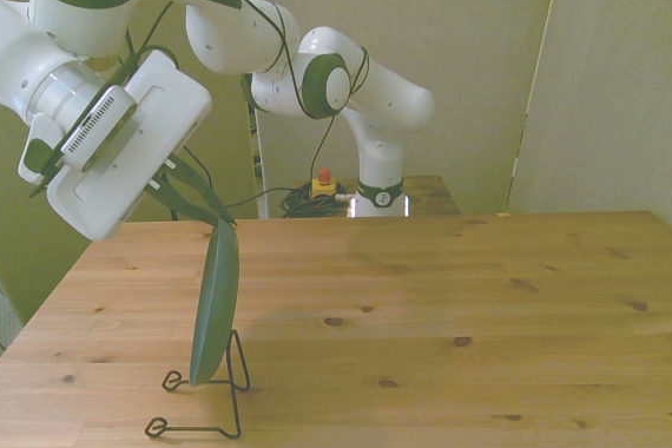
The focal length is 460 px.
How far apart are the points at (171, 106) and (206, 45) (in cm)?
22.6
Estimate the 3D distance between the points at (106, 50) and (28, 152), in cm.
15.1
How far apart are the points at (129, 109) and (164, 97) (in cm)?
3.8
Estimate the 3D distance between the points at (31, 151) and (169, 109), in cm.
13.8
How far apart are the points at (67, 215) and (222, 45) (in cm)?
33.7
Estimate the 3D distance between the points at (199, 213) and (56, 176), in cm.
14.4
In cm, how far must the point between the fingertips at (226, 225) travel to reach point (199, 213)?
3.3
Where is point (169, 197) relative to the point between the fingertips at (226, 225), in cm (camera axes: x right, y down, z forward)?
-5.8, -2.9, -2.1
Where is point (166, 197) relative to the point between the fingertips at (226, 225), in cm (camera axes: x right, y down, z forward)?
-6.0, -2.9, -2.1
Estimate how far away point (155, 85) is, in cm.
47.7
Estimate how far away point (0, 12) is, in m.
0.440
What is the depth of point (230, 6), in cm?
61.9
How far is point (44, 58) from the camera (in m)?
0.444
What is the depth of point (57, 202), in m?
0.468
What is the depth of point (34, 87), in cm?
44.2
